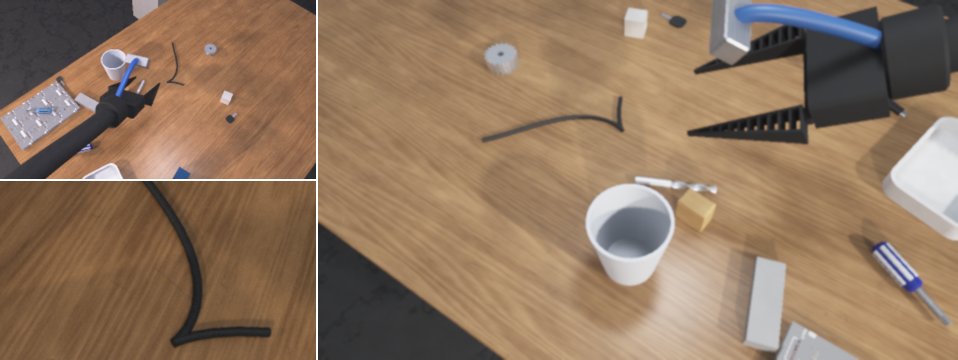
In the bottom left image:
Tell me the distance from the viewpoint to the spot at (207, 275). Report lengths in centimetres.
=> Looks like 26 centimetres.
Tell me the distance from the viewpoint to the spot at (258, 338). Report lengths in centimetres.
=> Looks like 24 centimetres.
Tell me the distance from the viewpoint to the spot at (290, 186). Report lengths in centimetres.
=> Looks like 33 centimetres.
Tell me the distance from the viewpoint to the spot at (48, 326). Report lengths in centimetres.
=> Looks like 22 centimetres.
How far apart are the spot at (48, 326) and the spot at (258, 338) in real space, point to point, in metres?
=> Estimated: 0.12 metres.
